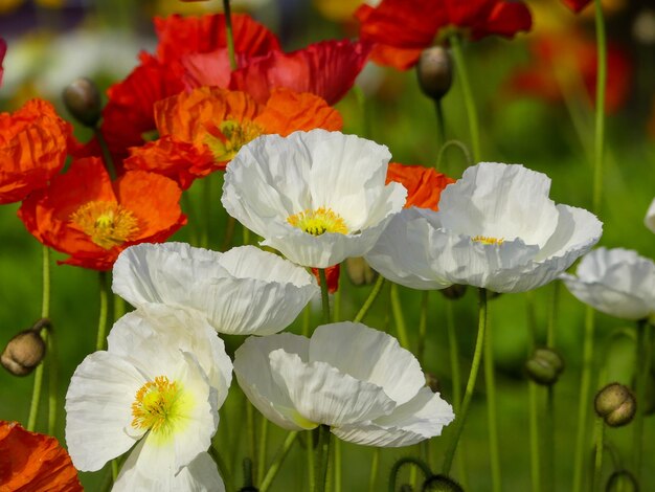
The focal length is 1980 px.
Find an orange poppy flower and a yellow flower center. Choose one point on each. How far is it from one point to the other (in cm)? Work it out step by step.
Orange poppy flower: pixel (223, 129), depth ≈ 71.6 cm
Yellow flower center: pixel (106, 223), depth ≈ 71.0 cm
Difference across the image ≈ 5.4 cm
Depth difference = 71.6 - 71.0 = 0.6 cm
Total distance = sqrt(difference across the image^2 + depth difference^2) = sqrt(5.4^2 + 0.6^2) = 5.4 cm
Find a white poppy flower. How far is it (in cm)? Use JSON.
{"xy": [487, 233], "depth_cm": 66.7}
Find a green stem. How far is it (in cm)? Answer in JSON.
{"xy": [469, 383], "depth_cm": 62.7}
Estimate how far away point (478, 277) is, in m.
0.617
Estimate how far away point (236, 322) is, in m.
0.593
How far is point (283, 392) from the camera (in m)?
0.602
